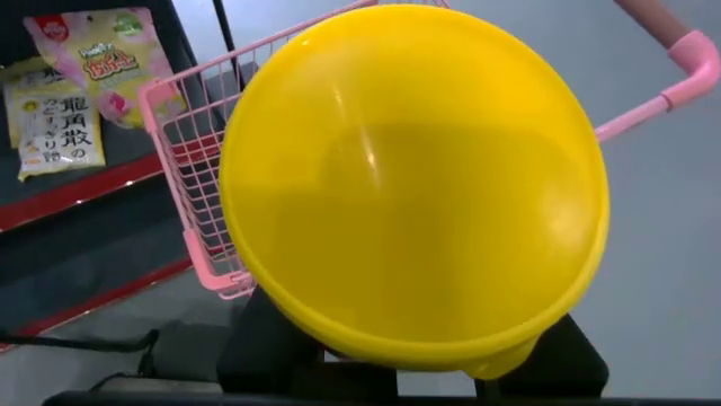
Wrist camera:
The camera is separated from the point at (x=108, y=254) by 1001 millimetres.
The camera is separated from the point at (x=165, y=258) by 1014 millimetres.
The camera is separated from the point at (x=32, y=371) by 970 millimetres.
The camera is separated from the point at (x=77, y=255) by 991 millimetres.
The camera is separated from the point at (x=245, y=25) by 1516 millimetres.
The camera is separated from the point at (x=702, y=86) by 379 millimetres.
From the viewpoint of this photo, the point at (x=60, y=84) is 706 millimetres away.
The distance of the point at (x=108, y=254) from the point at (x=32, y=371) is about 346 millimetres.
